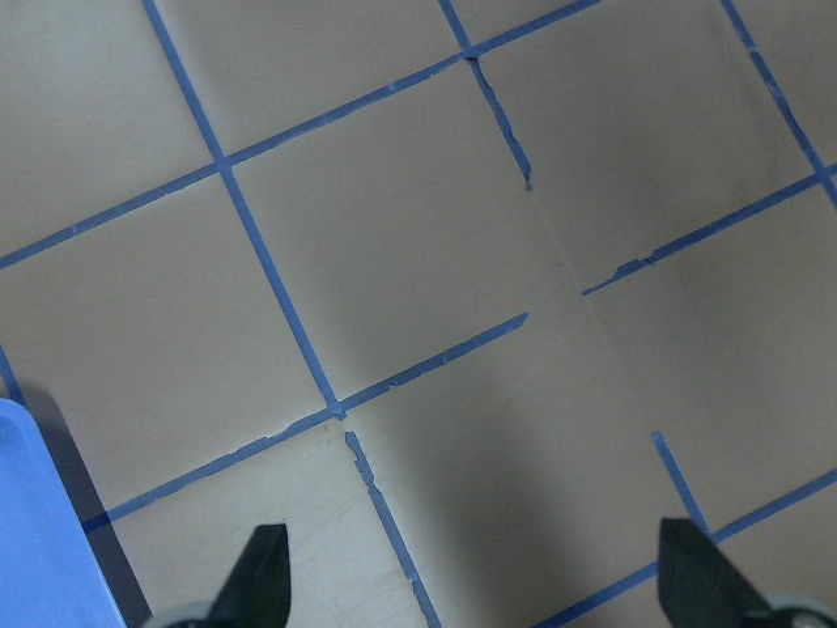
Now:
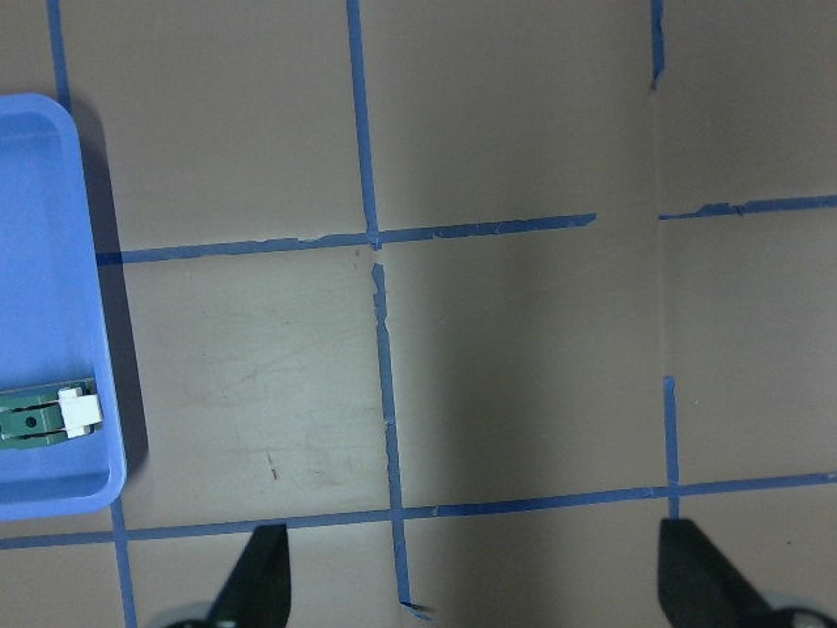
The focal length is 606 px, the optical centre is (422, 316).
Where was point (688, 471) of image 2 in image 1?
[714, 516]
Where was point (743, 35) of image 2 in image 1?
[587, 119]
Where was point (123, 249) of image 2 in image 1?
[107, 508]
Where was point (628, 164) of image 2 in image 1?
[536, 259]
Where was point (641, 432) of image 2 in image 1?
[653, 495]
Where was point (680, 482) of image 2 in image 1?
[711, 529]
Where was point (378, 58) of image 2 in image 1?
[284, 252]
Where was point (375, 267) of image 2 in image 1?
[347, 435]
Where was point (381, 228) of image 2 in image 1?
[339, 398]
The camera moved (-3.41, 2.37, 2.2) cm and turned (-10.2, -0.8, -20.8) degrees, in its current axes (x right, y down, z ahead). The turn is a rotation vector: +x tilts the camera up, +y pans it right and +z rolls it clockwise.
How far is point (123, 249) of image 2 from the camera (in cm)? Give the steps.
In image 1: (107, 508)
Lens distortion: small
With the camera's turn undone = (107, 508) rotated by (10.2, 0.8, 20.8) degrees = (97, 279)
Parallax in y = 279 - 249 = 30 px
Pixels from centre = 279 - 316 = -37 px
Depth = (focal length * move down - pixels from centre * move ahead) / parallax = (606 * 2.37 - (-37) * 2.2) / 30 = (1436.22 - (-81.4)) / 30 = 1517.62 / 30 = 50.6 cm
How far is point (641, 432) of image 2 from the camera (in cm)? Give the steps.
In image 1: (653, 495)
Lens distortion: small
With the camera's turn undone = (653, 495) rotated by (10.2, 0.8, 20.8) degrees = (595, 453)
Parallax in x = 595 - 641 = -46 px
Pixels from centre = 595 - 422 = 173 px
Depth = (focal length * move right - pixels from centre * move ahead) / parallax = (606 * (-3.41) - 173 * 2.2) / (-46) = (-2066.46 - 380.6) / (-46) = -2447.06 / (-46) = 53.2 cm
